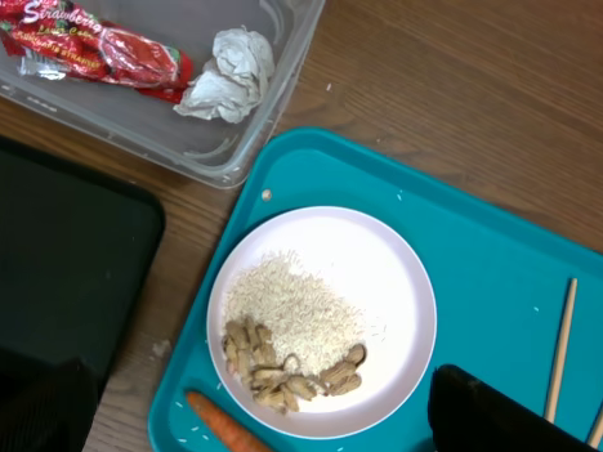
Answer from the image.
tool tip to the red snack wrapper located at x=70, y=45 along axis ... 26.4 centimetres
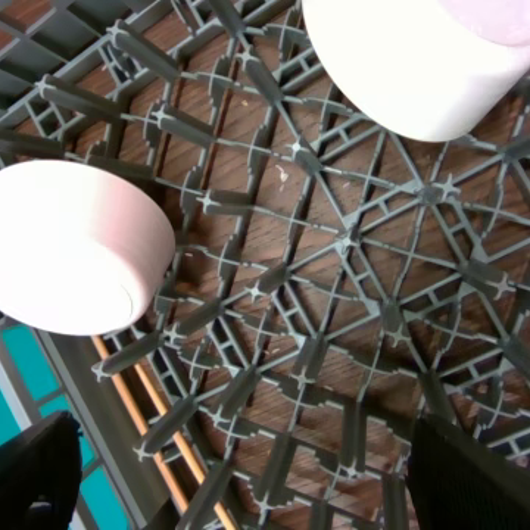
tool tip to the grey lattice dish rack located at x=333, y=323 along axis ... 20.6 centimetres
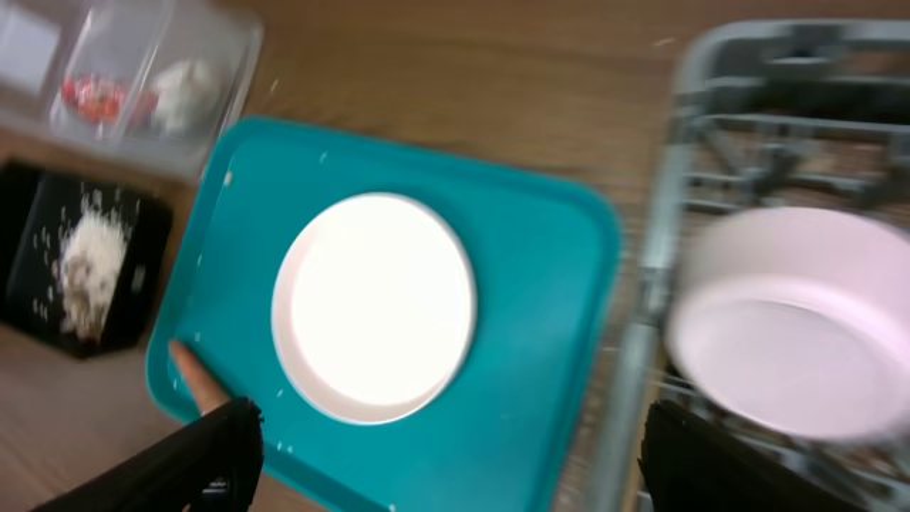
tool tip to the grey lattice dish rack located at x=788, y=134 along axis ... 23.4 centimetres
